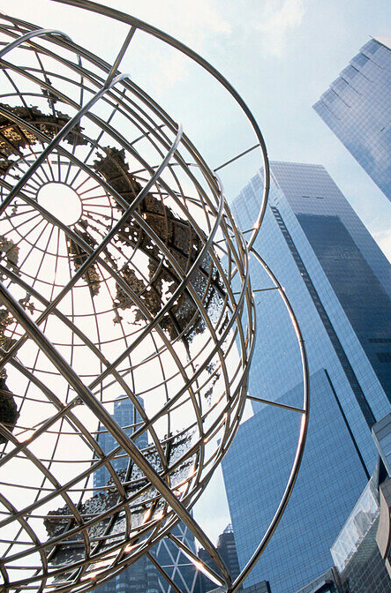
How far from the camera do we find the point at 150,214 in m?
5.77

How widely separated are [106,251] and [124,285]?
6.15 ft

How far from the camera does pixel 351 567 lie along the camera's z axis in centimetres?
4779

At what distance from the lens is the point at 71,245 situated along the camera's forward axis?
665 cm

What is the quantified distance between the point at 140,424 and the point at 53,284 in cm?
232

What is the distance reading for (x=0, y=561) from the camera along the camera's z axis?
3.72 metres

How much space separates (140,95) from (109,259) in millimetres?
1712

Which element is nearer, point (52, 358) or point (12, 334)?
point (52, 358)

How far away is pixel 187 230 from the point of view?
230 inches

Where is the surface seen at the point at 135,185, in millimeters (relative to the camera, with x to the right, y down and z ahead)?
(-633, -1176, 5747)

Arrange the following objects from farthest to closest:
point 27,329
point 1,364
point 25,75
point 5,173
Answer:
point 5,173
point 25,75
point 1,364
point 27,329

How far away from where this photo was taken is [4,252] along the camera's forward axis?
20.1 ft

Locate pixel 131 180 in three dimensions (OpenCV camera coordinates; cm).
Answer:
(-67, -123, 573)

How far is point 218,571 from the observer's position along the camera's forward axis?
541cm

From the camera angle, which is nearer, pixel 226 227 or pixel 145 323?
pixel 226 227

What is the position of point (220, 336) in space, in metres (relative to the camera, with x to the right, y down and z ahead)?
(0.25, 0.41, 5.26)

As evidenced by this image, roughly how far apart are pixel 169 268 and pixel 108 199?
3.68 feet

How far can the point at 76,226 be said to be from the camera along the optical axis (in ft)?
20.5

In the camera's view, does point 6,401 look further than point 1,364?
Yes

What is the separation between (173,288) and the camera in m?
5.73

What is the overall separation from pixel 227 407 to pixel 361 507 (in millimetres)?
46304

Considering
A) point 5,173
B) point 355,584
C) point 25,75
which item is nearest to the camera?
point 25,75

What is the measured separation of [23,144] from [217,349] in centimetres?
305
